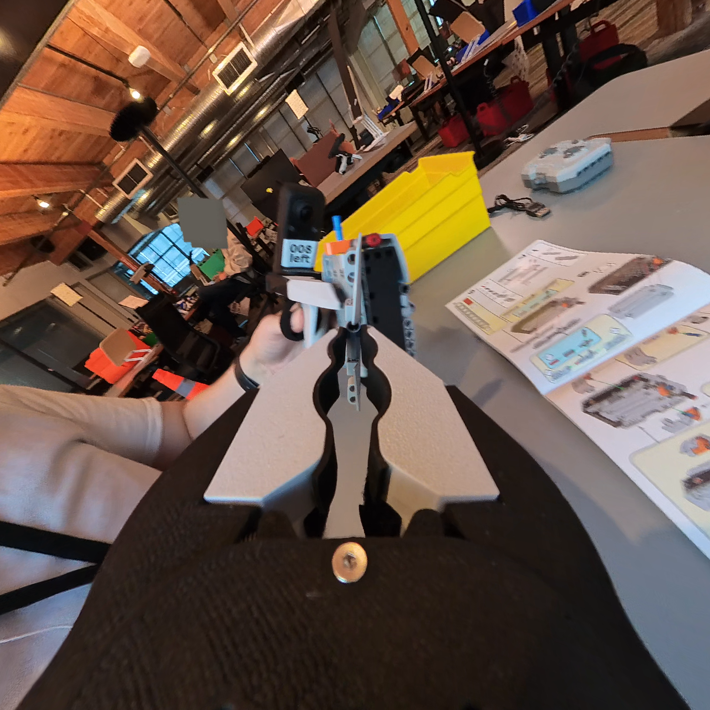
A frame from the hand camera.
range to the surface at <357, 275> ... 0.135 m.
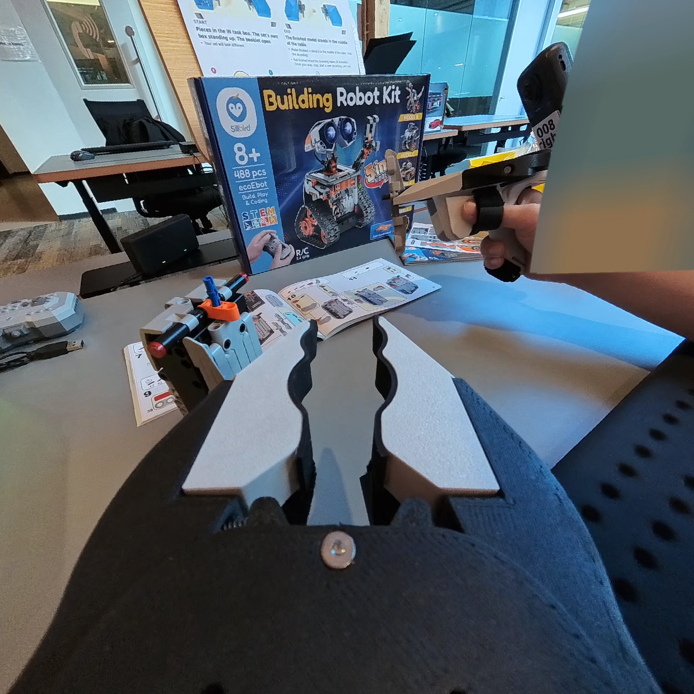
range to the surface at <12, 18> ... 2.556 m.
